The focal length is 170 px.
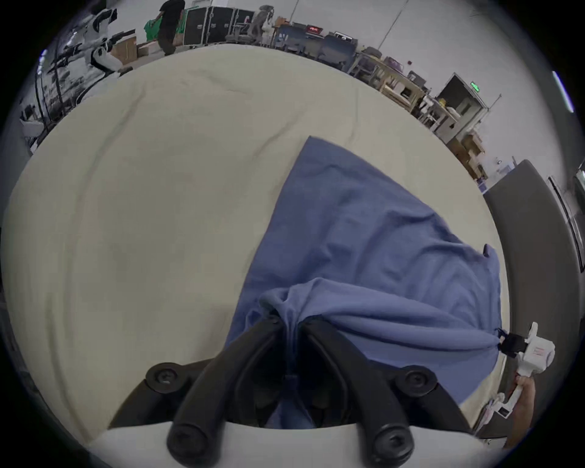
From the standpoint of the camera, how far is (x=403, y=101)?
1558mm
